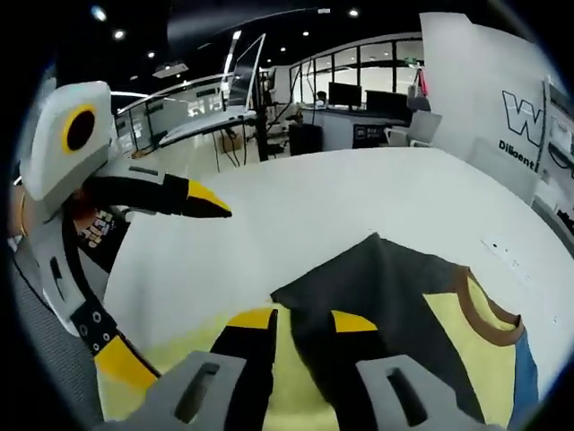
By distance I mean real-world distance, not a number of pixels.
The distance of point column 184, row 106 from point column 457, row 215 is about 260.8 inches.
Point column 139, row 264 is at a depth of 7.6 inches.
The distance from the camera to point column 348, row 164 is 17.0 inches.
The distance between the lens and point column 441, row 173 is 16.8 inches.
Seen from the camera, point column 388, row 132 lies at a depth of 70.8 inches.
